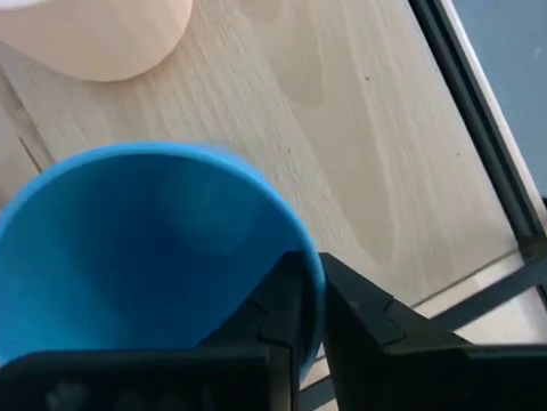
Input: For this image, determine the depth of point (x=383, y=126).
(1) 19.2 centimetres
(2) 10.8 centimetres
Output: (1) 19.2 centimetres
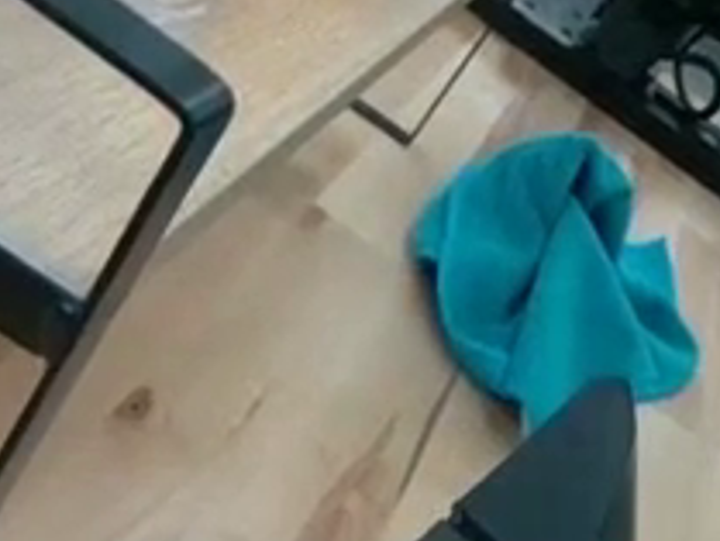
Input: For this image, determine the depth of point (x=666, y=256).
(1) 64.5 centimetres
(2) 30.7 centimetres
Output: (1) 64.5 centimetres
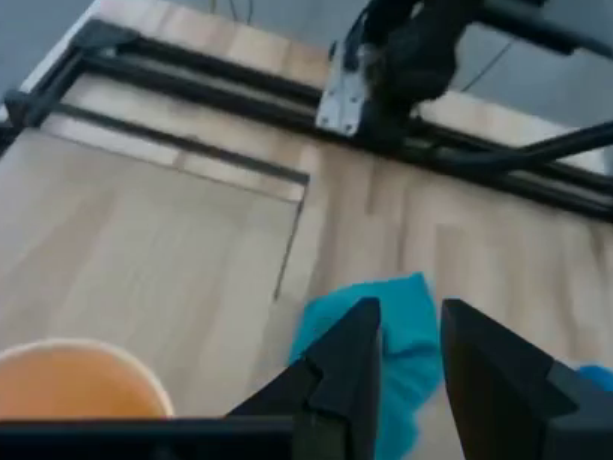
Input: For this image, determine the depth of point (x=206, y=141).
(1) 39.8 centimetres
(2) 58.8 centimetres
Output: (2) 58.8 centimetres
